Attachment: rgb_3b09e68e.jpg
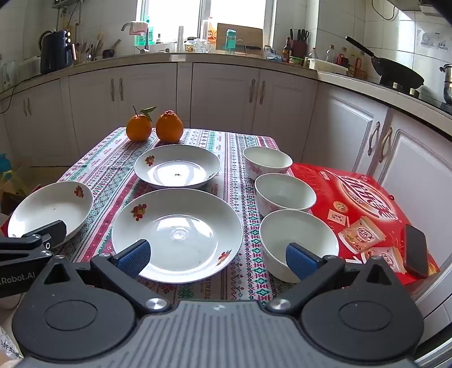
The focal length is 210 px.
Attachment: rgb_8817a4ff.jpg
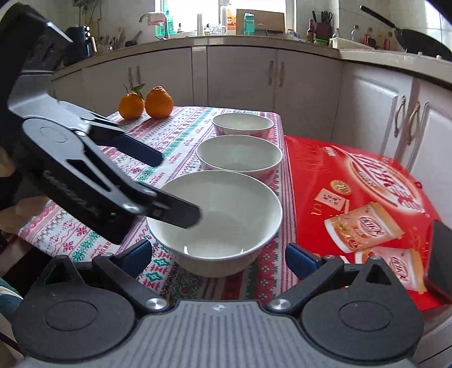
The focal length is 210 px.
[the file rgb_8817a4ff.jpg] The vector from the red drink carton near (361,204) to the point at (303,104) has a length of 0.957 m.
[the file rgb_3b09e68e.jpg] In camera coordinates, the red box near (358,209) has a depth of 0.420 m.
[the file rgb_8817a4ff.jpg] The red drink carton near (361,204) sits 0.273 m from the camera.
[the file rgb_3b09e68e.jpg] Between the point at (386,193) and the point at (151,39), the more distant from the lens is the point at (151,39).
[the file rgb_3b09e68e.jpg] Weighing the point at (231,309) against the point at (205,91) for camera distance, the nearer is the point at (231,309).
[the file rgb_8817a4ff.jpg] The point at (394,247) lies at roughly 0.203 m from the camera.
